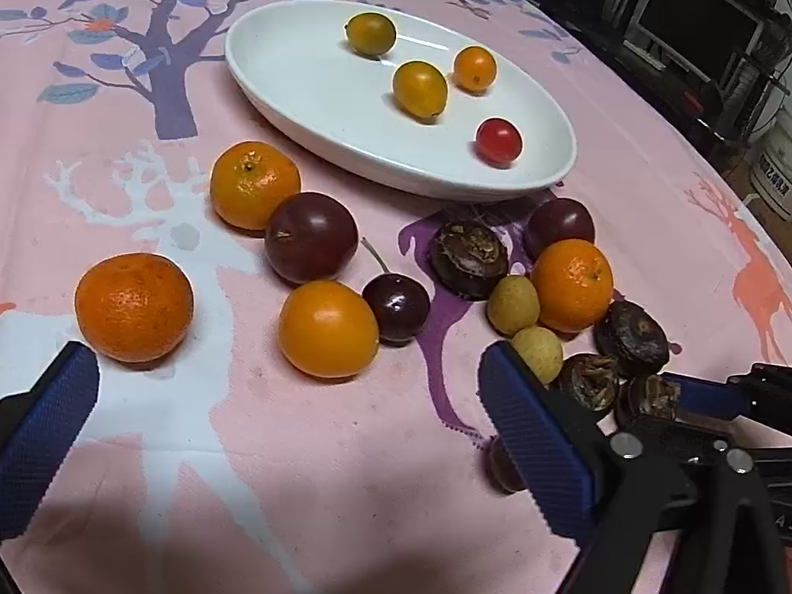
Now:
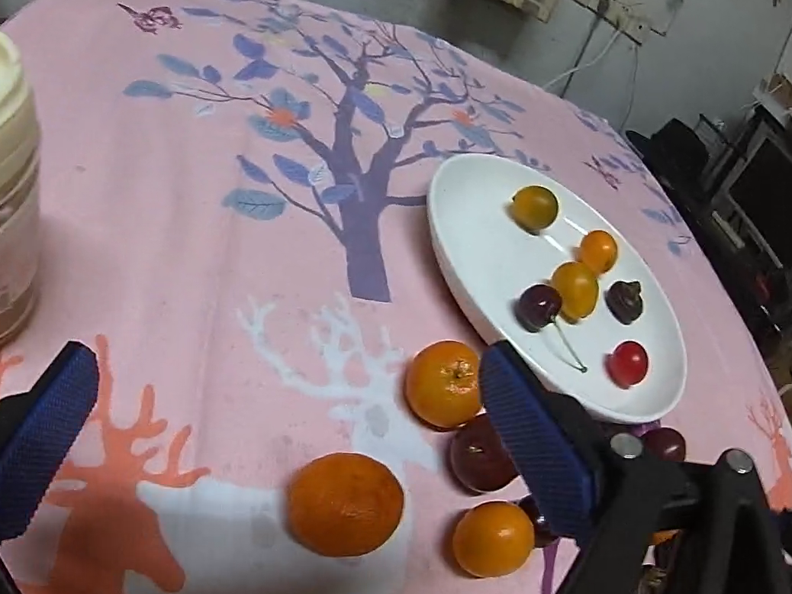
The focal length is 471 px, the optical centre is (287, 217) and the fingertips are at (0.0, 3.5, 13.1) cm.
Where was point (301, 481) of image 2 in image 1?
[81, 287]
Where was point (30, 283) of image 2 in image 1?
out of view
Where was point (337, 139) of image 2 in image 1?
[152, 26]
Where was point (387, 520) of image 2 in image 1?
[155, 300]
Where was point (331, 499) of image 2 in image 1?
[100, 293]
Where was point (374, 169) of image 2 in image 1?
[187, 40]
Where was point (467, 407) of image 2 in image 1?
[266, 197]
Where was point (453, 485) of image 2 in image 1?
[276, 283]
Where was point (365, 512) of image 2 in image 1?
[130, 295]
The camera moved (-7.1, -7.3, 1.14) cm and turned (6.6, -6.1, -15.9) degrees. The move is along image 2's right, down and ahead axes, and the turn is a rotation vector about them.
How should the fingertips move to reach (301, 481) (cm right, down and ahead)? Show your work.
In image 1: (81, 287)
Lens distortion: too large to triangulate
Depth ≈ 15.3 cm
Right of the camera ≈ 0.5 cm
Down from the camera ≈ 9.7 cm
From the fingertips = (right, down, depth) − fingertips = (0.5, 9.7, 15.3) − (0.0, 3.5, 13.1) = (0.5, 6.2, 2.2) cm
Between the fingers? no
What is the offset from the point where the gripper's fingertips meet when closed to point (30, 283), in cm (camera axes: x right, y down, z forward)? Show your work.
In image 1: out of view, so can't triangulate
Depth ≈ 17.7 cm
Right of the camera ≈ -10.9 cm
Down from the camera ≈ 2.8 cm
From the fingertips = (right, down, depth) − fingertips = (-10.9, 2.8, 17.7) − (0.0, 3.5, 13.1) = (-10.9, -0.7, 4.6) cm
Between the fingers? no
